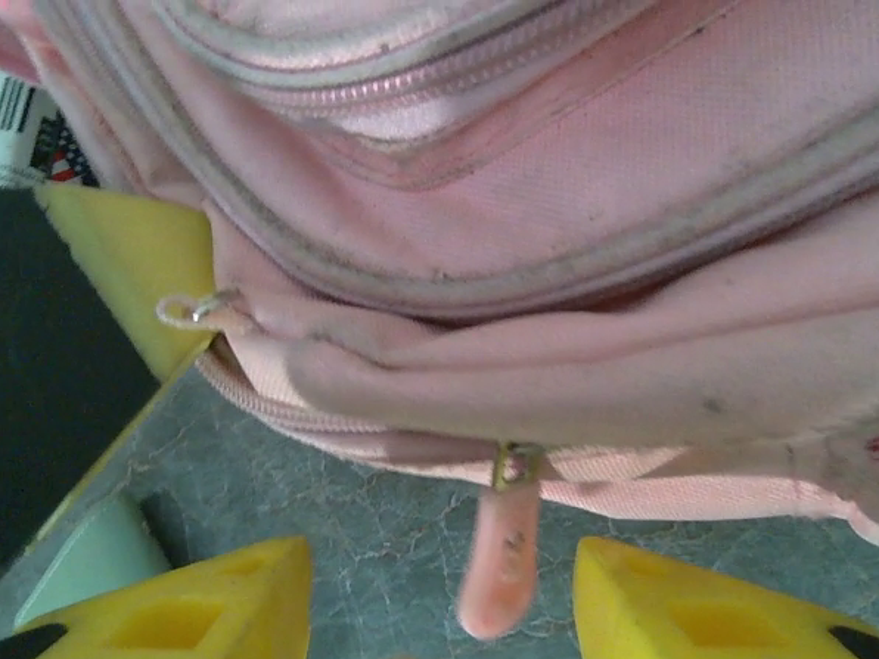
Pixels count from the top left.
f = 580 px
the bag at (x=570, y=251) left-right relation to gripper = Right
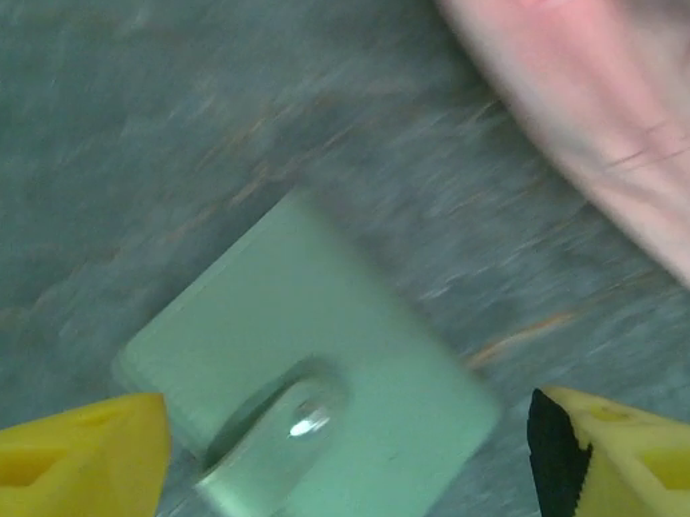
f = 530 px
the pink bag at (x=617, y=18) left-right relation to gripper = Right
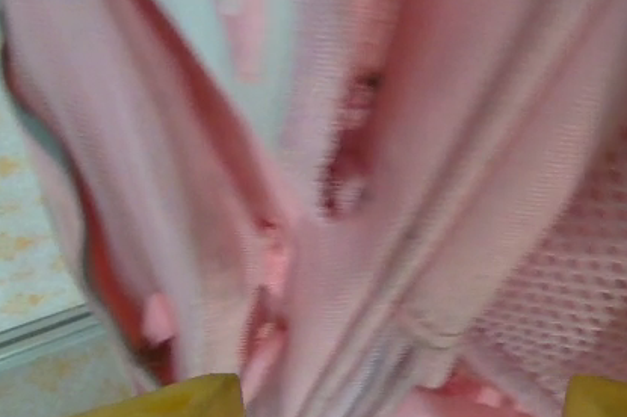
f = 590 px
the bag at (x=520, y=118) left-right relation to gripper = Right
